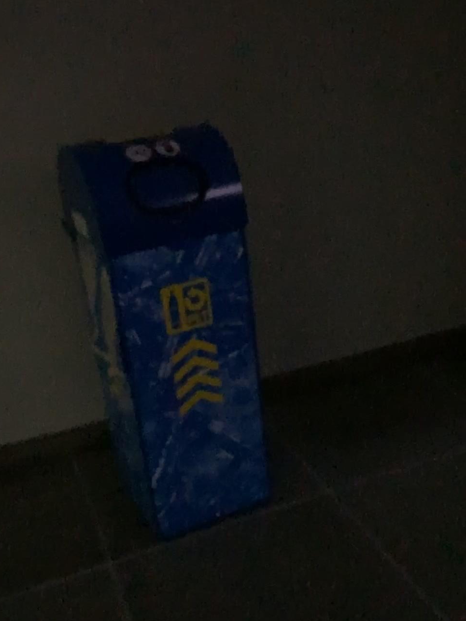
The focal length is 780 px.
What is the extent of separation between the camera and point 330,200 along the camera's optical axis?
9.14 ft

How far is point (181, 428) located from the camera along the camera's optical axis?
6.81 ft

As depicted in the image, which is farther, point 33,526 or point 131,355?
point 33,526

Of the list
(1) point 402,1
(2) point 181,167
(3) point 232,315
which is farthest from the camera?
(1) point 402,1

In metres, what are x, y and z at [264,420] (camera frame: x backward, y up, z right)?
(-2.71, -0.39, 0.11)

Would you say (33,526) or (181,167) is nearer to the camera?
(181,167)

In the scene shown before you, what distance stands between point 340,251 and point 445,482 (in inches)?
38.0

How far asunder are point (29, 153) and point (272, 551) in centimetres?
137

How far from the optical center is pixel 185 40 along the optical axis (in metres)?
2.44

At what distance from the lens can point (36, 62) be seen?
2.32 m

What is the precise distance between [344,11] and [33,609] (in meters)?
2.05

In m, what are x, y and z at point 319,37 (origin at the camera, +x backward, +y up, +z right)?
(-2.59, 0.89, 0.28)

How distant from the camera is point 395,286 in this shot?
3.00m

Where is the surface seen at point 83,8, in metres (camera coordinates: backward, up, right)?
(-2.32, 0.87, -0.43)

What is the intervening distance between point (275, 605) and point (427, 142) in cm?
176

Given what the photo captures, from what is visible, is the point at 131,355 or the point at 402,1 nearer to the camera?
the point at 131,355

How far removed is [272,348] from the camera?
2.89m

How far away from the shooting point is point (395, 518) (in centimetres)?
215

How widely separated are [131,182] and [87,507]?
1.06m

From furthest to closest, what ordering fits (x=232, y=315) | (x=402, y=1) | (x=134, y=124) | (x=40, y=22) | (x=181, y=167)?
(x=402, y=1) > (x=134, y=124) > (x=40, y=22) > (x=232, y=315) > (x=181, y=167)

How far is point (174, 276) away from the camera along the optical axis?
194cm

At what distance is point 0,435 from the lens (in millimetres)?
2632

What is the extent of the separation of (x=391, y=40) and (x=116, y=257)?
4.60 feet
